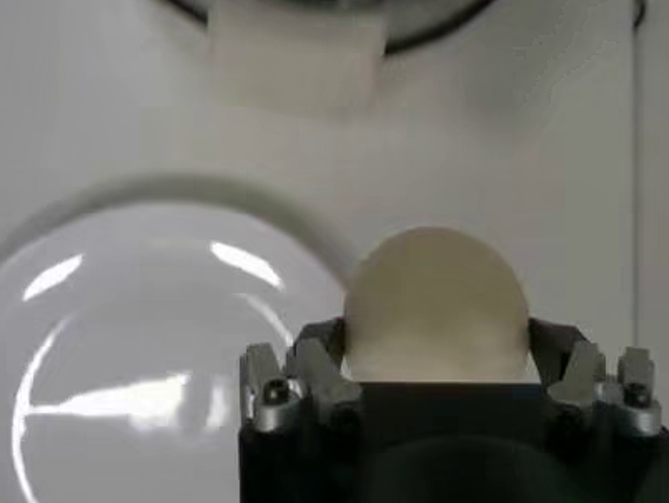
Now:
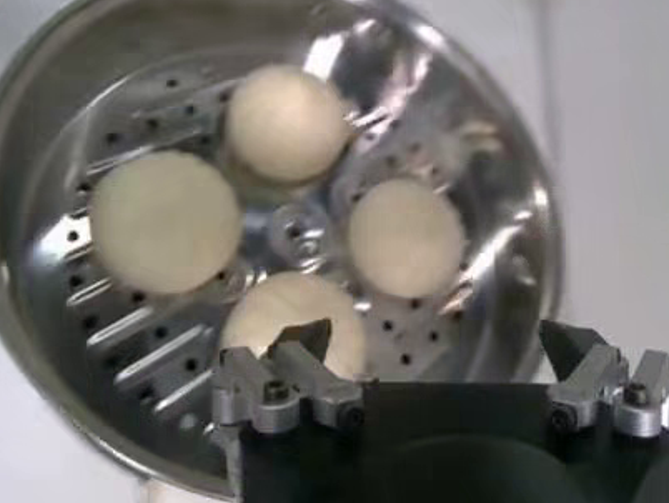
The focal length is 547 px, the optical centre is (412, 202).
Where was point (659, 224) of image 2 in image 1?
out of view
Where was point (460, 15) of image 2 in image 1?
out of view
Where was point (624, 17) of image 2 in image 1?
out of view
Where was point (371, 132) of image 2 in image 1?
out of view
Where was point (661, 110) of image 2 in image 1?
out of view
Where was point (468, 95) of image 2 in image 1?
out of view
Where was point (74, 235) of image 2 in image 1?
out of view
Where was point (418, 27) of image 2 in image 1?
out of view
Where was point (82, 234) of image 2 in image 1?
out of view
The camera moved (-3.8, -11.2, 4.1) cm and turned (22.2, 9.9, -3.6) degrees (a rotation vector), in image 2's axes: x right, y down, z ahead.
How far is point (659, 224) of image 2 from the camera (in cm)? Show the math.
Same point in image 1: out of view, so can't triangulate
Estimated depth ≈ 50.2 cm
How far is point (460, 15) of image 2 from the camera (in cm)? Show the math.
Same point in image 1: out of view, so can't triangulate
Estimated depth ≈ 73.1 cm
